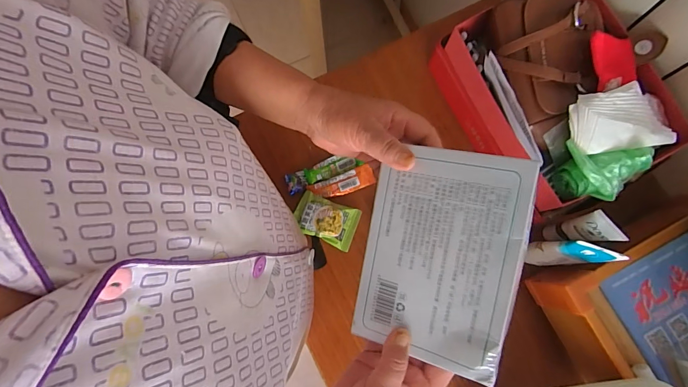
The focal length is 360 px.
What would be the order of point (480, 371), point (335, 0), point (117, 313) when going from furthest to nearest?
point (335, 0)
point (480, 371)
point (117, 313)

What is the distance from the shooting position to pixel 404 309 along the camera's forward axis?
31.3 cm

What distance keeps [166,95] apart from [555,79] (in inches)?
16.97

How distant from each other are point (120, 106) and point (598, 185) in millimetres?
485

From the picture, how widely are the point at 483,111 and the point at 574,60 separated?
0.124m

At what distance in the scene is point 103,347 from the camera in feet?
0.501

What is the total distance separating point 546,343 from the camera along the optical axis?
498 mm

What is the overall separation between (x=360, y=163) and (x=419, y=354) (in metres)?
0.311

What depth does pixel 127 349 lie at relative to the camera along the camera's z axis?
0.160m

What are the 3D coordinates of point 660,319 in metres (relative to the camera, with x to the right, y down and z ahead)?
(0.370, 0.147, 0.420)

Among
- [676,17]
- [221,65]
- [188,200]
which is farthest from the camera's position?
[676,17]

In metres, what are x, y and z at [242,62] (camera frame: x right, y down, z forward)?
(-0.094, -0.121, 0.332)

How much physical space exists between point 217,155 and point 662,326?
1.705ft

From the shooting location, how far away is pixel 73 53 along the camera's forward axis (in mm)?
190

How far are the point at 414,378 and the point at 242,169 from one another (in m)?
0.240

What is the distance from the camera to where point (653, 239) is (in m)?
0.434

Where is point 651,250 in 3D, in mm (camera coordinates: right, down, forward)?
(369, 69, 432)

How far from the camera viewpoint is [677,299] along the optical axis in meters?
0.425

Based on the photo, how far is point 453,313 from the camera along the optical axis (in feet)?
0.974

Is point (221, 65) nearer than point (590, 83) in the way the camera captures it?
Yes

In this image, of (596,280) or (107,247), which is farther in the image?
(596,280)

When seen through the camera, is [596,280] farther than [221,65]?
Yes

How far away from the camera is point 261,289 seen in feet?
0.873
